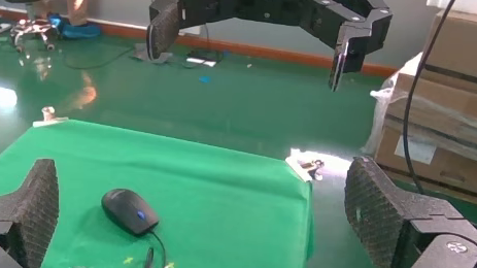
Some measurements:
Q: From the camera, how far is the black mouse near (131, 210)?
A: 71.9 cm
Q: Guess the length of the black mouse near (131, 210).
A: 9.8 cm
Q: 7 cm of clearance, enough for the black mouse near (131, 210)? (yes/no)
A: yes
